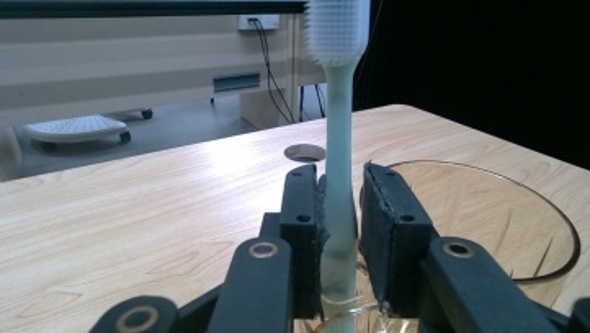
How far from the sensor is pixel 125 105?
1.359 meters

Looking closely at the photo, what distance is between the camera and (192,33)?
136.5cm

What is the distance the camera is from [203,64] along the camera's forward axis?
1434mm

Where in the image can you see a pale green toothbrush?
[339,182]

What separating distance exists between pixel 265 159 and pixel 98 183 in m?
0.164

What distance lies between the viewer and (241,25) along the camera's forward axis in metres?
1.429

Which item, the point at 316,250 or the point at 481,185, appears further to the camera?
the point at 481,185

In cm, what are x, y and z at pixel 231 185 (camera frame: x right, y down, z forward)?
(-6.1, 1.8, 34.1)

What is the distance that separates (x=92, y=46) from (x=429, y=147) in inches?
48.49

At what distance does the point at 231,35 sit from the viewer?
1.440 meters

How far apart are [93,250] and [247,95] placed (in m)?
1.854

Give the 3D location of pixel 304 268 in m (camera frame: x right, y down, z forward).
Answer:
(0.002, 0.023, 0.078)

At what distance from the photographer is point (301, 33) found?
1574 millimetres

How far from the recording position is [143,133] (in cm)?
196.6

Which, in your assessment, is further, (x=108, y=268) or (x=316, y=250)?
(x=108, y=268)

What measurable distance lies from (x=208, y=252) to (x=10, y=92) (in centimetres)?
129.2

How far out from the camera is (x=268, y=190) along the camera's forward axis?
33.4cm

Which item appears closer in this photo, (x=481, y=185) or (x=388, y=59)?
(x=481, y=185)
